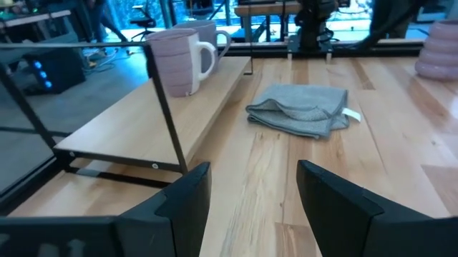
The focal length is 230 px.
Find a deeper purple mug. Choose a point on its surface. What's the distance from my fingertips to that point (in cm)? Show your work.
Where the fingertips would meet: pixel (252, 171), depth ≈ 11.0 cm
Deeper purple mug: pixel (437, 49), depth ≈ 45.7 cm
Forward = object depth - fingertip depth = 45.7 - 11.0 = 34.7 cm
Right of the fingertips ≈ 40.1 cm
Down from the fingertips ≈ -18.1 cm
Total distance = √(forward² + right² + down²) = √(34.7² + 40.1² + (-18.1)²) = 56.0 cm
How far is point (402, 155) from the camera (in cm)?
31.1
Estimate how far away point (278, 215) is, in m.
0.251
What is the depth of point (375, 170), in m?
0.293
